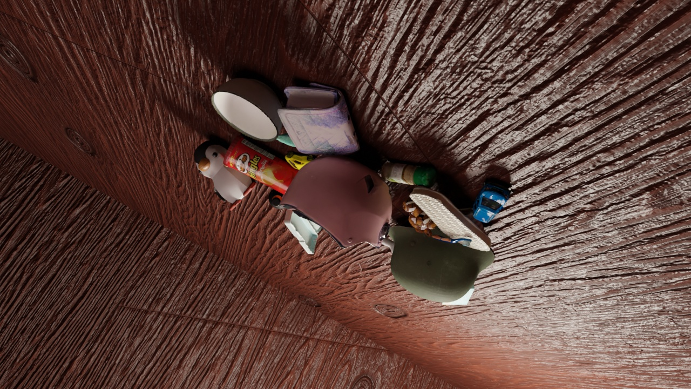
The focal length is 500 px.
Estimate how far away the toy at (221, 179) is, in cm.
138.1
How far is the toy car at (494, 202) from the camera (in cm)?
94.5
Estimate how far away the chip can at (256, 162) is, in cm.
126.2
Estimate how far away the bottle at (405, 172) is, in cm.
99.6
